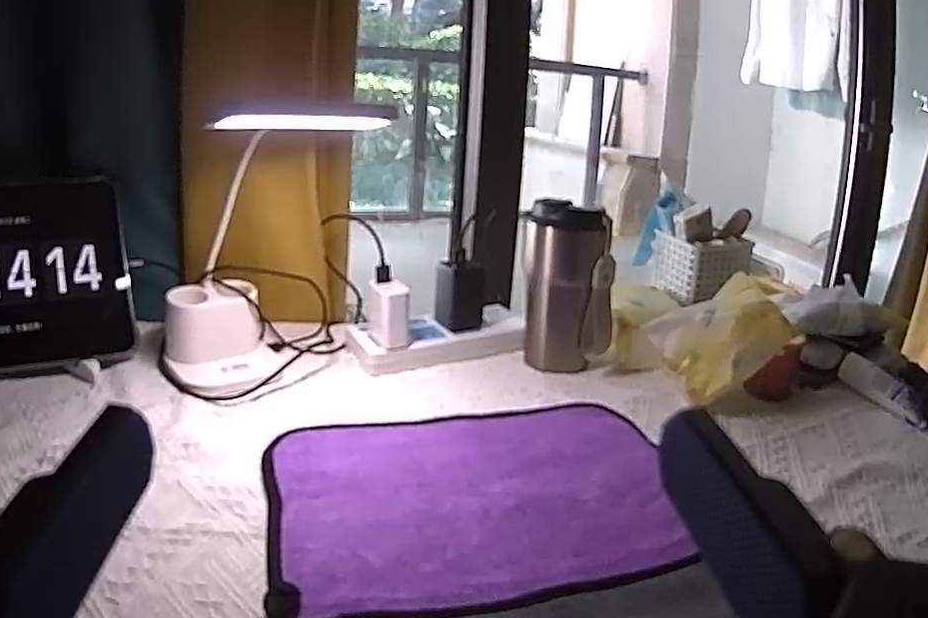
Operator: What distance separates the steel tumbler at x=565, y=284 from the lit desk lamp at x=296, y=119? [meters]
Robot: ~0.295 meters
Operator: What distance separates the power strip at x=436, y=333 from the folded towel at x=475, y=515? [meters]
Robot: ~0.264 meters
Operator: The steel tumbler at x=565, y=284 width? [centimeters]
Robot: The steel tumbler at x=565, y=284: about 8.1 centimeters.
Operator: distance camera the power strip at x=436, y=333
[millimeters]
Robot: Approximately 619 millimeters.
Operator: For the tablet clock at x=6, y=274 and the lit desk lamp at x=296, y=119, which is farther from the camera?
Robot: The tablet clock.
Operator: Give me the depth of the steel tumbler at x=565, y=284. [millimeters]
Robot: Depth: 561 millimeters.
